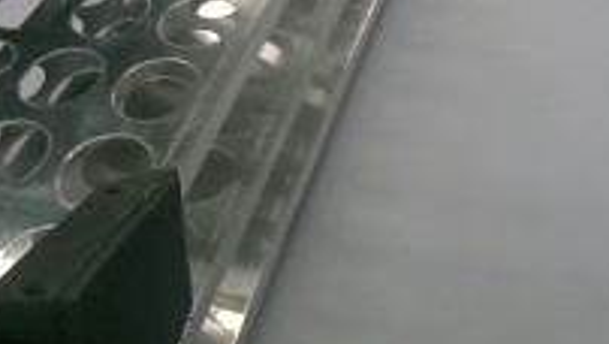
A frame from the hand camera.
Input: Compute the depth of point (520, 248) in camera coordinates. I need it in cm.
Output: roughly 19.2cm
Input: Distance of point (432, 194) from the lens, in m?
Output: roughly 0.211m
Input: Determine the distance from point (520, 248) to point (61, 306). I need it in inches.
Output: roughly 6.0in
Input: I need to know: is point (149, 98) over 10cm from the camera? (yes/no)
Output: yes
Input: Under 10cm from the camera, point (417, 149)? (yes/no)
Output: no
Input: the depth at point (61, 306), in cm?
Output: roughly 6.9cm
